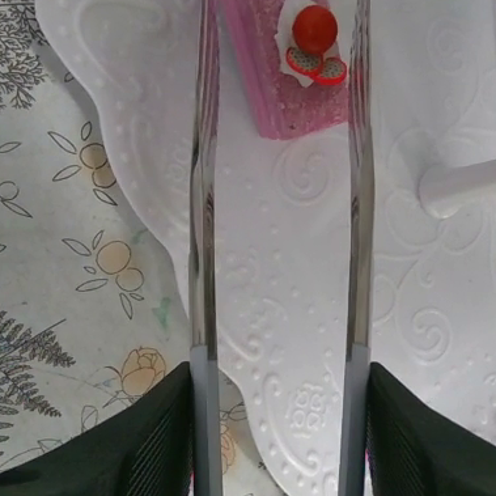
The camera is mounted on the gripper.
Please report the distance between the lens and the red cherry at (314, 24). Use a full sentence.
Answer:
Along the camera's viewing axis, the red cherry at (314, 24) is 175 mm out.
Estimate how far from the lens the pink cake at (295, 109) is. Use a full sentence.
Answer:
Seen from the camera, the pink cake at (295, 109) lies at a depth of 191 mm.
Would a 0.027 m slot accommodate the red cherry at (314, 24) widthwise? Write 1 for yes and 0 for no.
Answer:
1
